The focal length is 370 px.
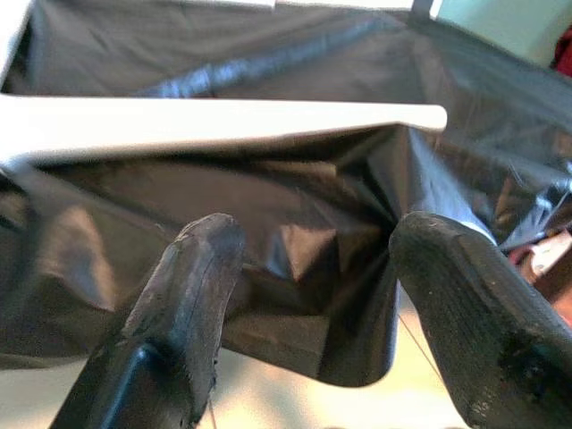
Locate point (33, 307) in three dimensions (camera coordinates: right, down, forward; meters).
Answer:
(-0.114, 0.042, 0.160)

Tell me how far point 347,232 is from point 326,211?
1.9cm

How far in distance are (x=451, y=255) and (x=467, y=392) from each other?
1.03 inches

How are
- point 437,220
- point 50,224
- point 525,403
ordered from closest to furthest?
point 525,403, point 437,220, point 50,224

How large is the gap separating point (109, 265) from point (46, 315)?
33 millimetres

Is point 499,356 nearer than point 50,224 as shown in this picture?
Yes

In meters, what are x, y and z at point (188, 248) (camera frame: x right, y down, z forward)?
(-0.021, 0.007, 0.075)

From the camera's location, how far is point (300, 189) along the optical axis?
0.794 feet

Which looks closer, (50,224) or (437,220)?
(437,220)

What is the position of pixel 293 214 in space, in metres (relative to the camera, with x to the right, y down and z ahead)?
(0.002, 0.001, 0.224)

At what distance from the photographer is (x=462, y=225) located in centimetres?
8.3

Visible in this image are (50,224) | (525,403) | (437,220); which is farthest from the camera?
(50,224)

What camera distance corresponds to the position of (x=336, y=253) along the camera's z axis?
0.22 metres

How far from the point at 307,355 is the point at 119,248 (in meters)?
0.14

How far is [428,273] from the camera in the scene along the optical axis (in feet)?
0.27

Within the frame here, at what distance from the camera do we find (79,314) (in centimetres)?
16.6

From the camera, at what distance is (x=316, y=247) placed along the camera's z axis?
21.6 centimetres

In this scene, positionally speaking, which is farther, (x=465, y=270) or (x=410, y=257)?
(x=410, y=257)

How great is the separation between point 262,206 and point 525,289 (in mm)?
173

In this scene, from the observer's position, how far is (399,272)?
0.323 ft

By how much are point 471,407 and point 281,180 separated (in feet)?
0.63

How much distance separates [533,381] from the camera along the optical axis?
5.6cm

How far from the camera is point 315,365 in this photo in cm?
24.7
